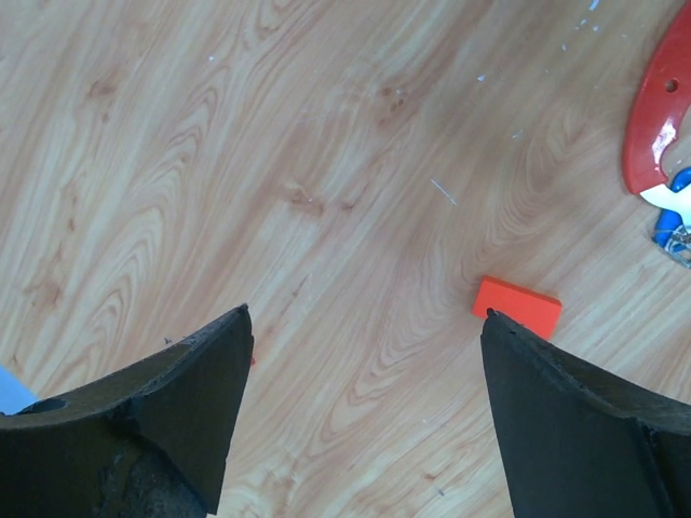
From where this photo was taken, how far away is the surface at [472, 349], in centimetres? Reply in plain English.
Seen from the camera, the surface at [472, 349] lies at a depth of 31.1 centimetres.

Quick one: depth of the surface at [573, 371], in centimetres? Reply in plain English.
The camera sees the surface at [573, 371] at a depth of 9.3 centimetres.

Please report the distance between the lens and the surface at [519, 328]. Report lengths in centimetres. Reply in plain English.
From the viewpoint of this photo, the surface at [519, 328] is 12.2 centimetres away.

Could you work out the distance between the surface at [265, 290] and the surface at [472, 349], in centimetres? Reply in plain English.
As the crow flies, the surface at [265, 290] to the surface at [472, 349] is 15.6 centimetres.

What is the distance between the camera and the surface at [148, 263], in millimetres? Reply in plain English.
The estimated depth of the surface at [148, 263] from the camera is 382 millimetres.

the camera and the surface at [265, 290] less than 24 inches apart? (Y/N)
Y

